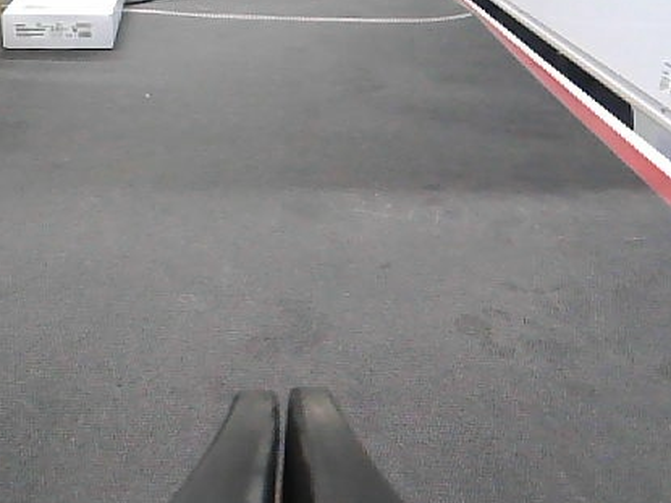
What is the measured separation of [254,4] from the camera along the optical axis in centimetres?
139.7

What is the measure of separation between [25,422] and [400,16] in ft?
3.553

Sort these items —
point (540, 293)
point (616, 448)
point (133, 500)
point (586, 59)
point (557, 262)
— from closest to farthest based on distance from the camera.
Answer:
point (133, 500), point (616, 448), point (540, 293), point (557, 262), point (586, 59)

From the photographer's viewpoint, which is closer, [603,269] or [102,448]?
[102,448]

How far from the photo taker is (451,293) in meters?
0.501

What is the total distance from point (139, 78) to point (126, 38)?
0.718 ft

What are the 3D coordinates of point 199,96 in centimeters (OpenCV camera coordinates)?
(-14.9, -17.2, 87.3)

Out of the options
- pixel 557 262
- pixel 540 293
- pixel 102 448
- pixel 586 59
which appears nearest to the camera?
pixel 102 448

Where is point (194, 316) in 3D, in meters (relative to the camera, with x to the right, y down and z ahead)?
(-0.081, 0.037, 0.457)

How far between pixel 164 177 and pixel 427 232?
0.733 feet

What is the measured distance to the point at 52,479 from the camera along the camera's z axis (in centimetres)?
33.4

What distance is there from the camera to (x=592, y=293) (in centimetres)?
51.1

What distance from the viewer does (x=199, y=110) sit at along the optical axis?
82.5cm

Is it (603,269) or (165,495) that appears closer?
(165,495)

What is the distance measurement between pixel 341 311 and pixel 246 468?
38.2 centimetres

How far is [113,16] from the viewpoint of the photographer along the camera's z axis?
105.6 centimetres

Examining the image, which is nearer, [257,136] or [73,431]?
[73,431]

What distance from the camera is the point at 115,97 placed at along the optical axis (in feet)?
2.793

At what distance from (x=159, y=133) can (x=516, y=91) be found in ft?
1.391

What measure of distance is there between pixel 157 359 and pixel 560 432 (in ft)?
0.665

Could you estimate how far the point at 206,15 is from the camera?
1.287 metres

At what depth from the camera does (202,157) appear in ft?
2.291

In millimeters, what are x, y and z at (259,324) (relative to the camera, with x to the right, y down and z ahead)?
(-43, 42, 454)
